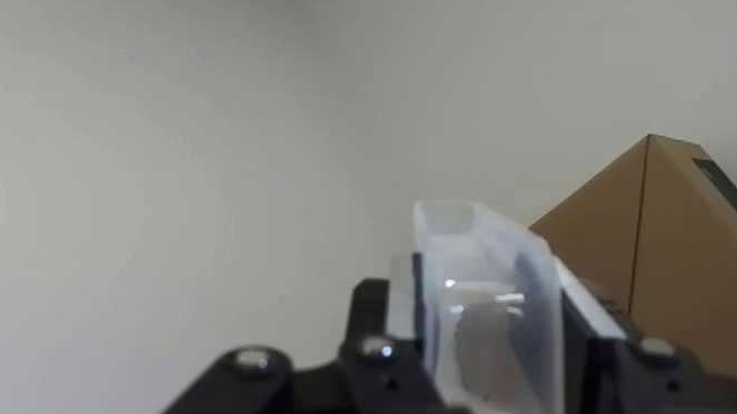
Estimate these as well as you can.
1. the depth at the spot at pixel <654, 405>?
I'd say 10.9 centimeters.
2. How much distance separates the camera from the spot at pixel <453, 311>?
It's about 15.6 centimeters away.
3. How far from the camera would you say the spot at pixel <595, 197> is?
The camera is 105.3 centimeters from the spot at pixel <595, 197>.
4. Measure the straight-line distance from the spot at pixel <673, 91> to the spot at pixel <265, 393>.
Straight line: 103.8 centimeters.
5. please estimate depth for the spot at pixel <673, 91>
About 105.5 centimeters.
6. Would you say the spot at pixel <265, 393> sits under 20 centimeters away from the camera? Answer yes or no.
yes
